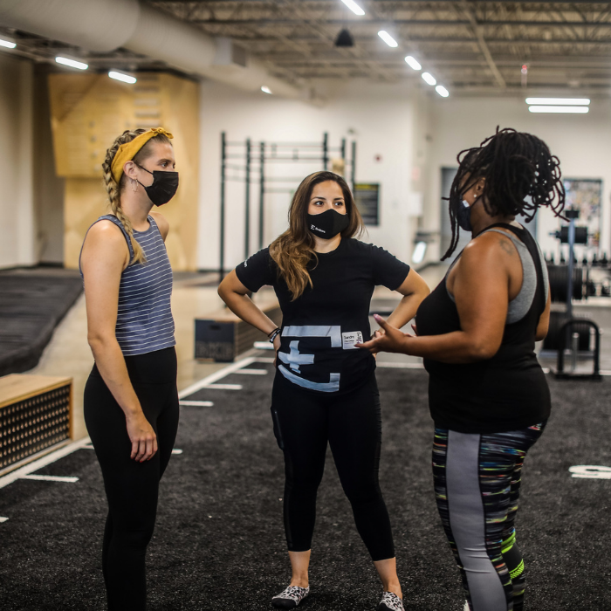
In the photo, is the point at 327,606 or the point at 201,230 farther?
the point at 201,230

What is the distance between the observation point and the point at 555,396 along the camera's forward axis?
16.5ft

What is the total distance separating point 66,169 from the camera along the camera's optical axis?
13047 mm

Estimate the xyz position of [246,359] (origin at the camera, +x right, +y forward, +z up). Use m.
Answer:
(-0.51, 6.30, -0.47)

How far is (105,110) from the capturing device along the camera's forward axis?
12852 mm

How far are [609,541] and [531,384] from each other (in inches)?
59.2

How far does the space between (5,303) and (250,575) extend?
22.4 feet

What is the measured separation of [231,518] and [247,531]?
153mm

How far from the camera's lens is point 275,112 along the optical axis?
13719 millimetres

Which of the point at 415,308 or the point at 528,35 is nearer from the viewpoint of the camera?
the point at 415,308

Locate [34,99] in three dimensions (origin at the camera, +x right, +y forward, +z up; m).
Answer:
(-5.16, 13.71, 3.91)

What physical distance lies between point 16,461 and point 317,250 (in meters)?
2.20

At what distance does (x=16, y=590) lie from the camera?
2.28 m

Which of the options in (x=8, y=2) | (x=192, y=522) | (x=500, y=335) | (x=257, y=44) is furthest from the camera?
(x=257, y=44)

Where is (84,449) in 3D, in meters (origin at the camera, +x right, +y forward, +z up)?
(-1.16, 3.76, -0.75)

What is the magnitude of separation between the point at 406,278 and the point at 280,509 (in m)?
1.33

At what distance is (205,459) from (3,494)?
3.13 feet

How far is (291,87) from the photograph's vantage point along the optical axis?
42.8 feet

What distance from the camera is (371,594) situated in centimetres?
228

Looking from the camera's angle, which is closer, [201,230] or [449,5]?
[449,5]

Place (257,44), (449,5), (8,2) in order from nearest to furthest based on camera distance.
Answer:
(8,2) < (449,5) < (257,44)

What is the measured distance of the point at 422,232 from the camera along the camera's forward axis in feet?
48.3

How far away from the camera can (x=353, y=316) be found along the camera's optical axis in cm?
202
